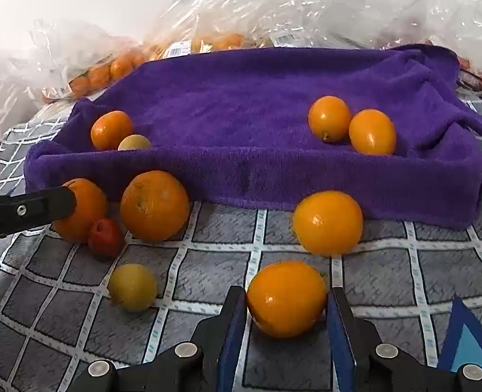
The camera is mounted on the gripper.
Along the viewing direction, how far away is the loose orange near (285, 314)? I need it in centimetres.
10.2
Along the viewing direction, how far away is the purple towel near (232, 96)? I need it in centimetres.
28.7
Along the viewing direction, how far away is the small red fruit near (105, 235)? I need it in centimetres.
16.0
